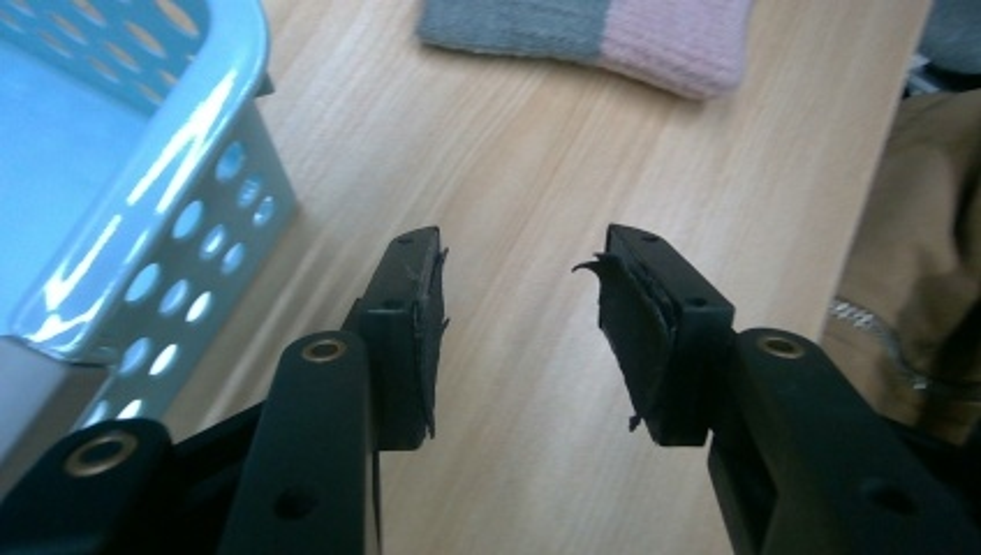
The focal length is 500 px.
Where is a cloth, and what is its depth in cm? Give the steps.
Location: (669, 42)
Edges: (459, 49), (743, 49)
Size in pixels = 743 - 459 = 284 px
Real size: about 10.9 cm
Depth = focal length * real size / size in pixels = 500 * 10.9 / 284 = 19.2 cm
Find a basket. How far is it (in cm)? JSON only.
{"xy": [149, 202], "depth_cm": 7.3}
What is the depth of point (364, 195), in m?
0.164
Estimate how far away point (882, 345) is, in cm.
18.8
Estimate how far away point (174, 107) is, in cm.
7.6
